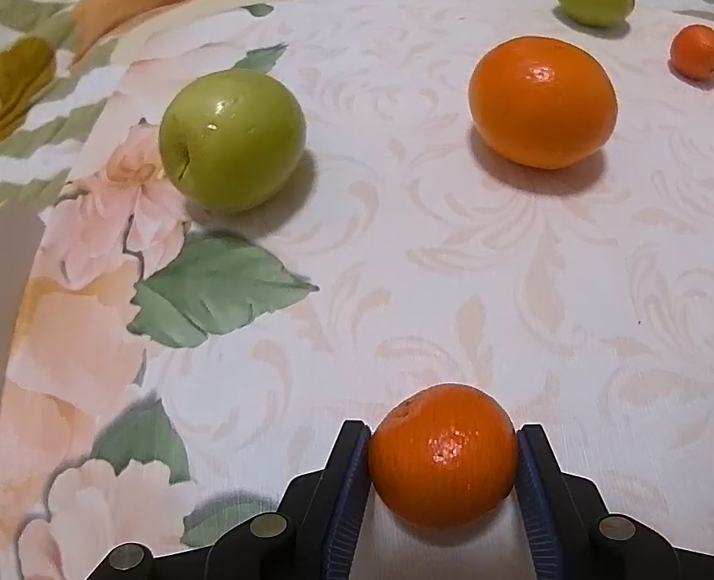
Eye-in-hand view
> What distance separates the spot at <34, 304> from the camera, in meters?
about 0.168 meters
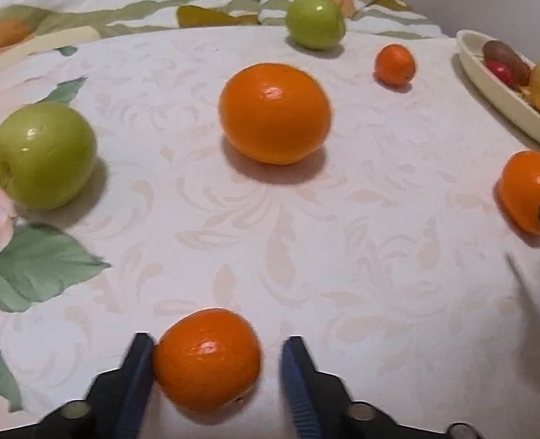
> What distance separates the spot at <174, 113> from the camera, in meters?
about 0.210 meters
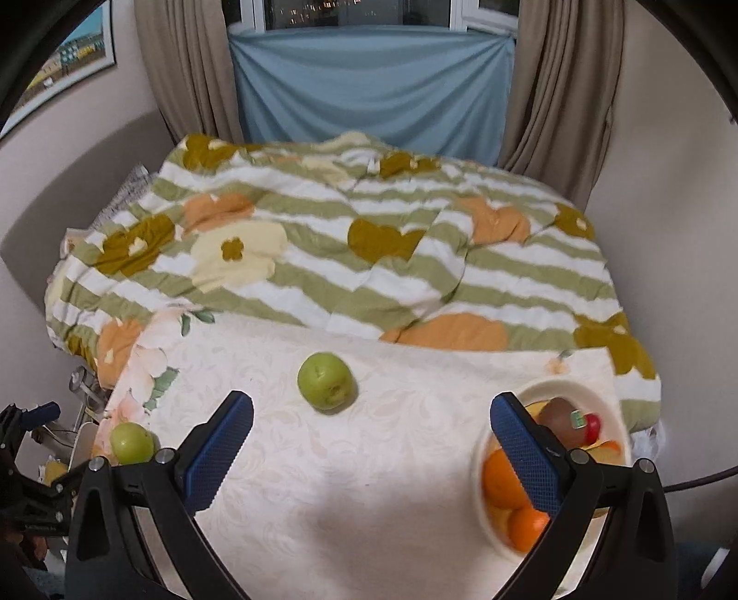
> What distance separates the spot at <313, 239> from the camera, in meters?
about 0.662 meters
